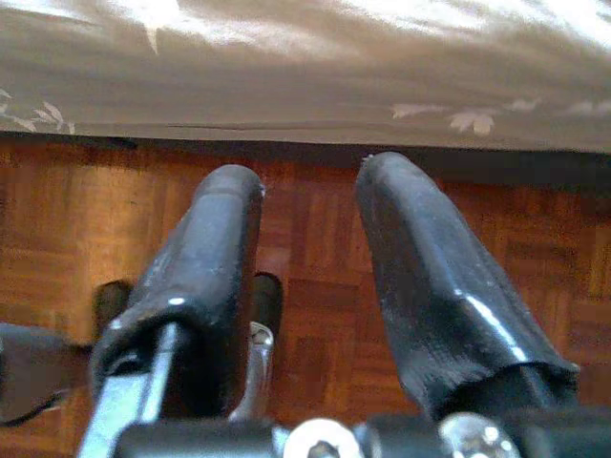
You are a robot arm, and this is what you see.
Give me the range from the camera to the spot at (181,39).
Approximately 26.5 cm.
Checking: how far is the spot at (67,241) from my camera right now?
The spot at (67,241) sits about 68.7 cm away.
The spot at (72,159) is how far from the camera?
Estimated at 68.0 cm.
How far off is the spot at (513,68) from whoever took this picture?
Approximately 26.2 cm.
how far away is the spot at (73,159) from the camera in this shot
It's about 68.0 cm away.
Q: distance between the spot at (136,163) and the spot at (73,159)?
That's roughly 11.4 cm.
